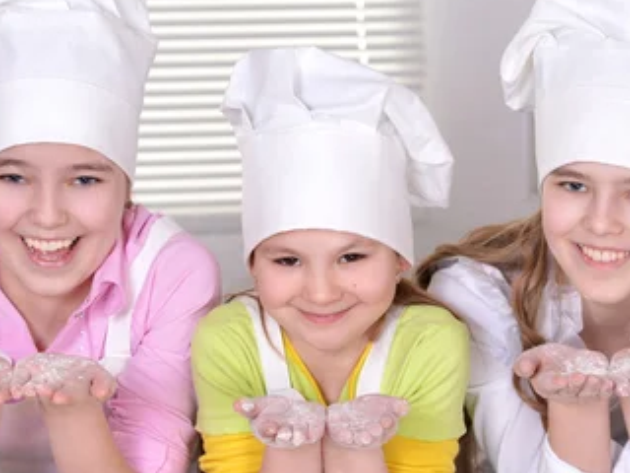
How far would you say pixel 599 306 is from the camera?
1.78 metres

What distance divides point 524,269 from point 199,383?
0.43m

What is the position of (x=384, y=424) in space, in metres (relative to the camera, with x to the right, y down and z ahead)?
(0.07, 0.18, 1.44)

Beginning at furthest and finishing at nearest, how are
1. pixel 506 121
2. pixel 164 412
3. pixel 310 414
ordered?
pixel 506 121, pixel 164 412, pixel 310 414

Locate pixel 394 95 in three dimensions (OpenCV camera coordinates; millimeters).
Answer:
(84, -148, 1629)

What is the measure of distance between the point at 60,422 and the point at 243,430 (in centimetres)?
19

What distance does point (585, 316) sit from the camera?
181 centimetres

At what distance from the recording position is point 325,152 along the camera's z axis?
161 cm

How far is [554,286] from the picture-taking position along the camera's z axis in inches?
71.3

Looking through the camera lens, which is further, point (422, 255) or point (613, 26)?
point (422, 255)

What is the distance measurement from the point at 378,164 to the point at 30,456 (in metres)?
0.56

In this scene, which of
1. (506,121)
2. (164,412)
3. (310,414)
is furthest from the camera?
(506,121)

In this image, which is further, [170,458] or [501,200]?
[501,200]

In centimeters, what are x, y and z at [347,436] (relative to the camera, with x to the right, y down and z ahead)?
(3, 19, 146)

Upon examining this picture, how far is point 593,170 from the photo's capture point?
1.64 meters

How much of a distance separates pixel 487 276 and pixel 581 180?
21cm

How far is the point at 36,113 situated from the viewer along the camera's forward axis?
1707 millimetres

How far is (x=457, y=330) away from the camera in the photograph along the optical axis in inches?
64.8

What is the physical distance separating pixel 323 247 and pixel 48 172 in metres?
0.33

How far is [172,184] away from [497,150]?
65 cm

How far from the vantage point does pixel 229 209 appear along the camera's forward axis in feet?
10.1

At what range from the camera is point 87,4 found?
1.73 m

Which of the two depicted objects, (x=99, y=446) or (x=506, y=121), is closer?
(x=99, y=446)
